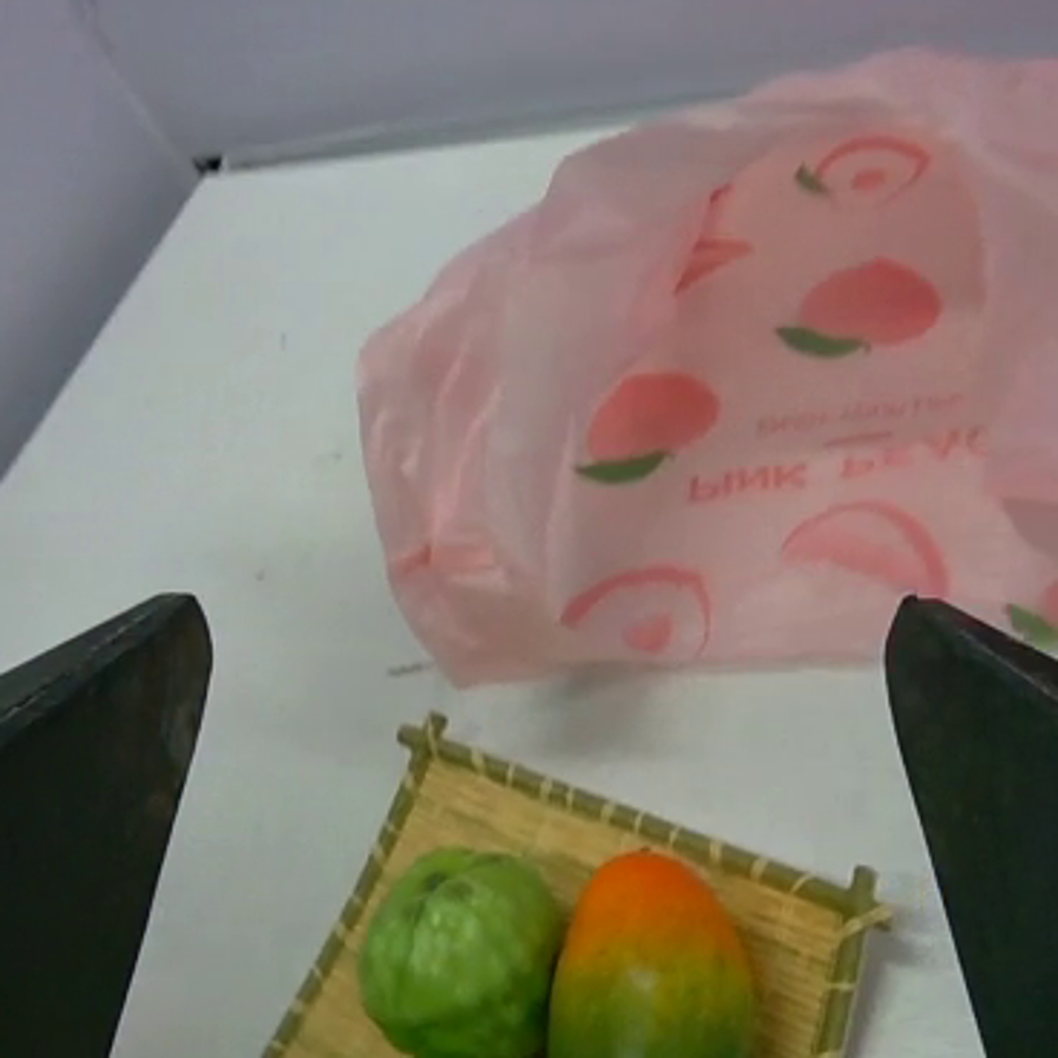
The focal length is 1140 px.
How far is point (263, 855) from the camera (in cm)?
51.3
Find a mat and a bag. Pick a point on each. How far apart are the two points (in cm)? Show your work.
Mat: at (783, 898), depth ≈ 40.2 cm
Bag: at (872, 409), depth ≈ 52.5 cm
Offset in the image plane ≈ 19.2 cm
Depth offset = 52.5 − 40.2 = 12.3 cm
Distance = √(offset in the image plane² + depth offset²) = √(19.2² + 12.3²) = 22.8 cm
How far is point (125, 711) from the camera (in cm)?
11.9
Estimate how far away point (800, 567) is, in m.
0.493
